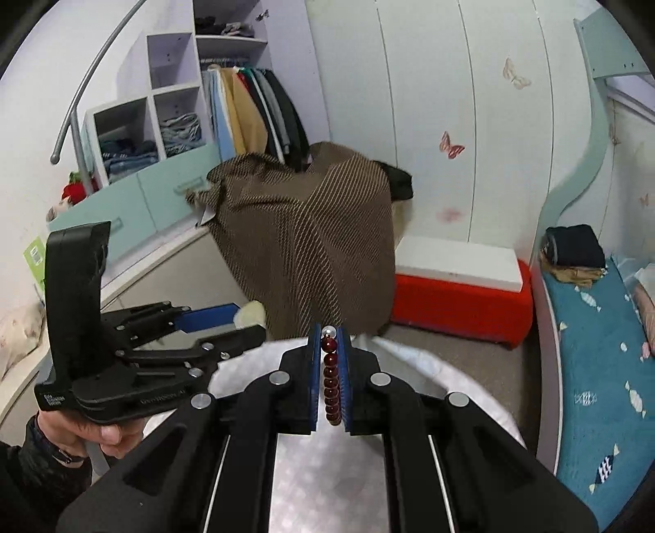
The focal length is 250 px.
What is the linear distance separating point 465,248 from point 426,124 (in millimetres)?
632

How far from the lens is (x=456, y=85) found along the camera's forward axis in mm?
792

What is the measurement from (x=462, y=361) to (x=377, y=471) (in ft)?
3.314

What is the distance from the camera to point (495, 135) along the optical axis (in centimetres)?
82.9

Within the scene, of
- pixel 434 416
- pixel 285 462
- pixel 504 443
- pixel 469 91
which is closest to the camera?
pixel 504 443

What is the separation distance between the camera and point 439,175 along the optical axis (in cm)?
108.1

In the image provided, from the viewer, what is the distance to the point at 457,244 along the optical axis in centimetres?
117.5

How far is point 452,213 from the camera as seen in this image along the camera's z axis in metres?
1.152

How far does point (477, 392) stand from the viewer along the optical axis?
27.2 cm

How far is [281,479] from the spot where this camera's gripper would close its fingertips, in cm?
24.6

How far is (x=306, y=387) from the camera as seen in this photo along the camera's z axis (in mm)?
80

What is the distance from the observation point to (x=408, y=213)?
1.274 m

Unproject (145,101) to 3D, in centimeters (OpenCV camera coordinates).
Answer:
(-66.5, -60.6, 59.3)

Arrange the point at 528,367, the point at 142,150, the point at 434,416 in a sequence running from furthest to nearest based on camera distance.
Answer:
the point at 528,367
the point at 142,150
the point at 434,416

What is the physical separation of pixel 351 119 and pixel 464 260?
0.879m

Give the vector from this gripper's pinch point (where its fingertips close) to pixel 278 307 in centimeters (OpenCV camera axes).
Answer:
(-18.5, 11.7, 80.5)

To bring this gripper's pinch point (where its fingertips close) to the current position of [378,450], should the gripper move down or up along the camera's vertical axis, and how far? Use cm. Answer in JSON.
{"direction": "down", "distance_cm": 18.4}

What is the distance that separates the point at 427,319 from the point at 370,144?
90.5 cm

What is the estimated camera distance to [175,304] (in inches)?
30.26

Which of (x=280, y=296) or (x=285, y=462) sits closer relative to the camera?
(x=285, y=462)

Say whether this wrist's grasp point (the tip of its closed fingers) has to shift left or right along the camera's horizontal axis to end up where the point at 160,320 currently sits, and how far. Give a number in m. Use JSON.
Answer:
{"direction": "left", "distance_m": 0.135}

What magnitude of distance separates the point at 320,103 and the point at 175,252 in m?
0.978

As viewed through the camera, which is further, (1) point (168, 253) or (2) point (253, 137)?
(2) point (253, 137)

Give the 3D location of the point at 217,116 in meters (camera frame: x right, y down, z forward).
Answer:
(-0.442, -0.603, 0.816)

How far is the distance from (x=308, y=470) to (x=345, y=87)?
1396 mm

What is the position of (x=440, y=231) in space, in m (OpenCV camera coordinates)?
(0.595, -0.189, 1.231)

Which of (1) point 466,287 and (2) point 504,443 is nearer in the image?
(2) point 504,443
